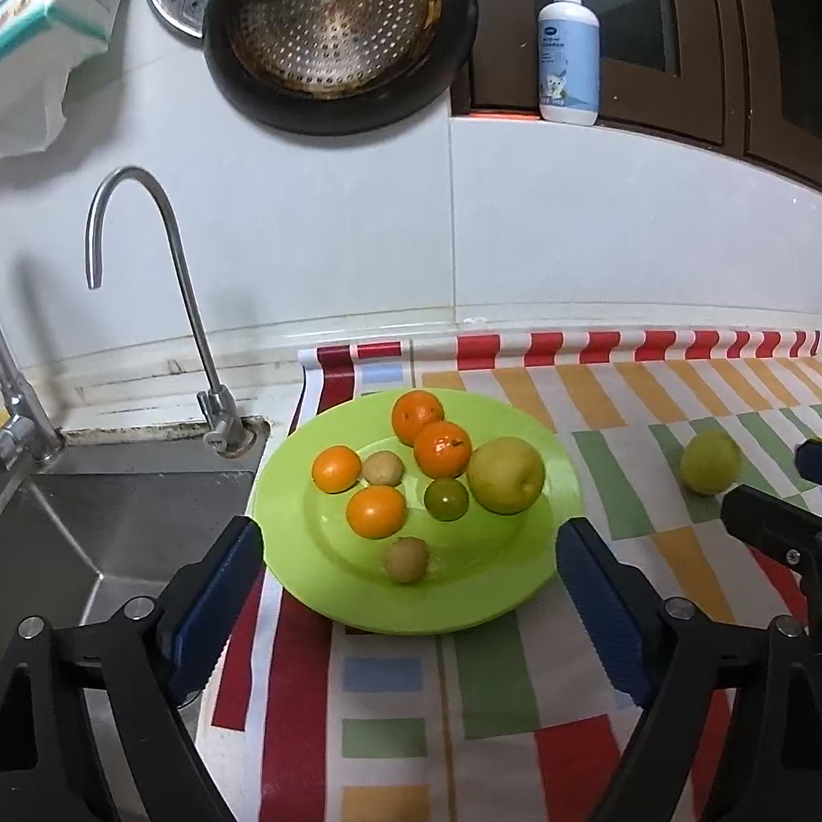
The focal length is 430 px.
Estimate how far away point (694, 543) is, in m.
0.236
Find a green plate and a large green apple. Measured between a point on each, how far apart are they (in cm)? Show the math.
Green plate: at (489, 560), depth ≈ 24.1 cm
Large green apple: at (504, 469), depth ≈ 25.2 cm
Offset across the image ≈ 5.5 cm
Depth offset = 25.2 − 24.1 = 1.1 cm
Total distance = √(offset across the image² + depth offset²) = √(5.5² + 1.1²) = 5.6 cm
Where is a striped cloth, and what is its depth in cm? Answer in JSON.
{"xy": [501, 726], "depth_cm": 16.2}
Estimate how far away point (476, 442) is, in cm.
32.9
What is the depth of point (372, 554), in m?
0.252
